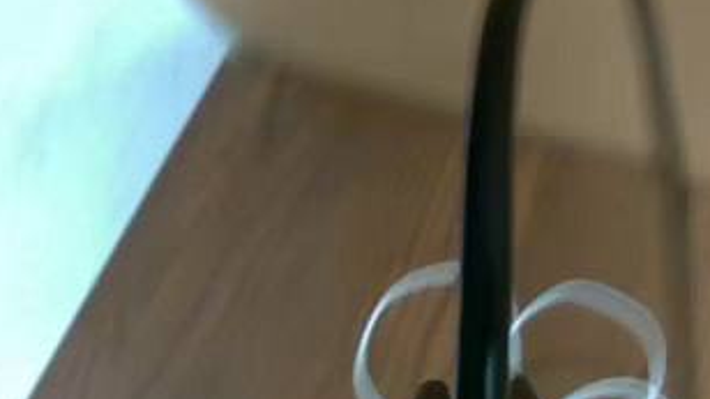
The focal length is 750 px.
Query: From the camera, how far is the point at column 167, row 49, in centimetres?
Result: 68.1 cm.
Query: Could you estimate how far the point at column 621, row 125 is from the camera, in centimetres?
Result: 52.7 cm.
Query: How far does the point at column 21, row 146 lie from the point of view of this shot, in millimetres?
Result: 596 mm.
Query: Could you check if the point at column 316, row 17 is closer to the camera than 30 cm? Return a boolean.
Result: False
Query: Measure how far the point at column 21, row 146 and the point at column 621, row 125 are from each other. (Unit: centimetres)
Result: 44.7 cm.
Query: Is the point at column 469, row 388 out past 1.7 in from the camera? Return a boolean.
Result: True
